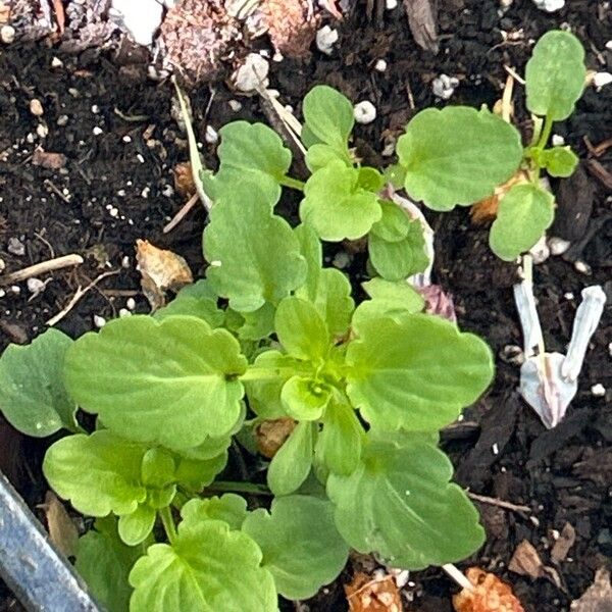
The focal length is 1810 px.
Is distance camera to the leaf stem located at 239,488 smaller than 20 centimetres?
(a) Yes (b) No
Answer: b
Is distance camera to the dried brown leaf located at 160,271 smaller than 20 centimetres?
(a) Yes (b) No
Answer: b
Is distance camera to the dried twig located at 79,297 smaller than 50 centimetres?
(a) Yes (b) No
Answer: a
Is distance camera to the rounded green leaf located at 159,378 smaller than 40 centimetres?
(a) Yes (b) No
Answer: a
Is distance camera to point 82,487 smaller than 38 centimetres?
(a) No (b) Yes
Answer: b
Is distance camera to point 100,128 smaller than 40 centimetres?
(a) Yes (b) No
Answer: a
